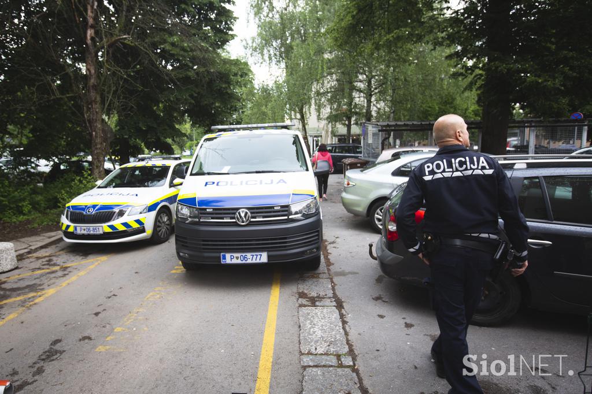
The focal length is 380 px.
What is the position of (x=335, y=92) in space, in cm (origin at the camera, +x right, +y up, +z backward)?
(261, 698, -2538)

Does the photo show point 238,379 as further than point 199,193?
No

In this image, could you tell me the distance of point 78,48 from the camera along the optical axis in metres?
13.3

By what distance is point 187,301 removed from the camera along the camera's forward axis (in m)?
4.51

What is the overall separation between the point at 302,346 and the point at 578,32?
10726 millimetres

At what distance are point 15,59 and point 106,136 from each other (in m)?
3.28

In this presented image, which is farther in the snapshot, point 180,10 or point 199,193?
point 180,10

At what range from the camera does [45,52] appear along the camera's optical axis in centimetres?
1093

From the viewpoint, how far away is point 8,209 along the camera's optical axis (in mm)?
9797

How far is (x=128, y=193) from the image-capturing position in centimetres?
723

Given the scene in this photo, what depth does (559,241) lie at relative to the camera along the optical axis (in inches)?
133

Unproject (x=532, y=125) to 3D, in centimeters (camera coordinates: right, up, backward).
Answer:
(981, 299, -1575)

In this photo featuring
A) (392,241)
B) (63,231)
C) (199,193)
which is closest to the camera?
(392,241)

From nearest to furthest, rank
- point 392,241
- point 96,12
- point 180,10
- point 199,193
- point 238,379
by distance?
point 238,379
point 392,241
point 199,193
point 96,12
point 180,10

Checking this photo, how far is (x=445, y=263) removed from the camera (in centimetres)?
251

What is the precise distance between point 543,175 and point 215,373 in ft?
11.2

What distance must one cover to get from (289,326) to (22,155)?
12895mm

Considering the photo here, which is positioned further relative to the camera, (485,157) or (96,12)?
(96,12)

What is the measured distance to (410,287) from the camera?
4.76 metres

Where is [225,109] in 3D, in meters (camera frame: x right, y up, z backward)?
(-3.05, 3.80, -16.45)

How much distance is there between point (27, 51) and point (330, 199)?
10.00m

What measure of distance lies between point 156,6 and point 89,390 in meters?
11.7

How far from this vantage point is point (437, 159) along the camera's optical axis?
2.57m
